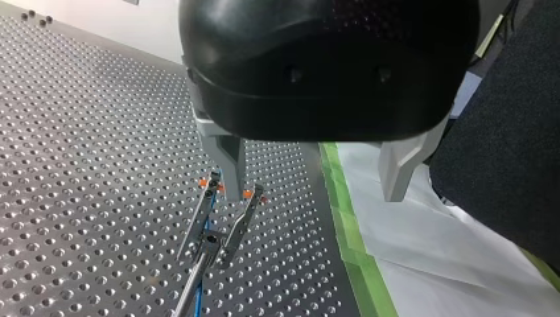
estimated depth of the orange-tipped clip at column 247, row 215 - 9.1 inches
pixel column 501, row 264 depth (from camera) - 26.4 inches
pixel column 197, row 178 camera range - 20.1 inches
